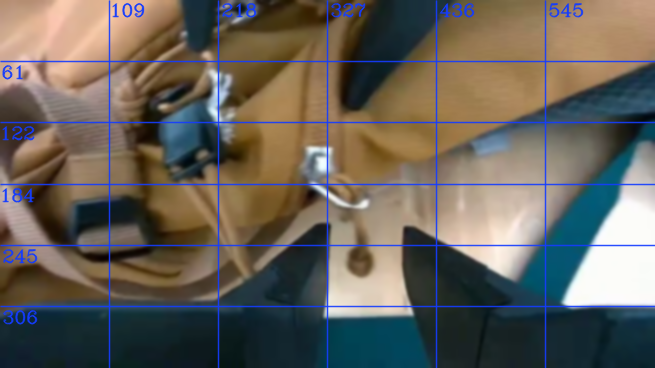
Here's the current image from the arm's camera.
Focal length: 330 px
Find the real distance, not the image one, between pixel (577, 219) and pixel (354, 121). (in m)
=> 0.146 metres
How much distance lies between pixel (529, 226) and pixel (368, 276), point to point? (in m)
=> 0.093 metres
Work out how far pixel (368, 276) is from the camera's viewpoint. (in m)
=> 0.177 metres
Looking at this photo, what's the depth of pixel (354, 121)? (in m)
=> 0.116 metres
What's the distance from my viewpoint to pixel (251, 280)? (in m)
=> 0.068 metres
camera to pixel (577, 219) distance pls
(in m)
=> 0.178 metres
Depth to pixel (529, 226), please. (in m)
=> 0.181 metres
